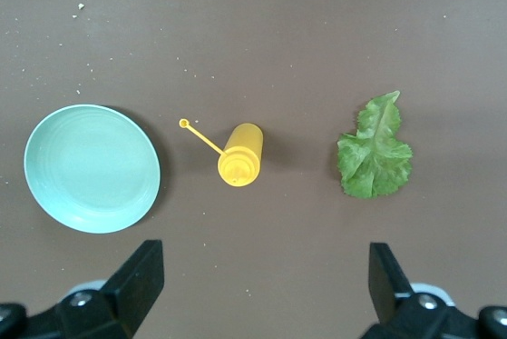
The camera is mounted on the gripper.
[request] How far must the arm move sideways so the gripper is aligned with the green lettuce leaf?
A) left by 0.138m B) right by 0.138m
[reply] B
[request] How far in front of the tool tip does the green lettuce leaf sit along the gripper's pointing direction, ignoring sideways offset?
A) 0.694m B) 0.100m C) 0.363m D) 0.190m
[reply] C
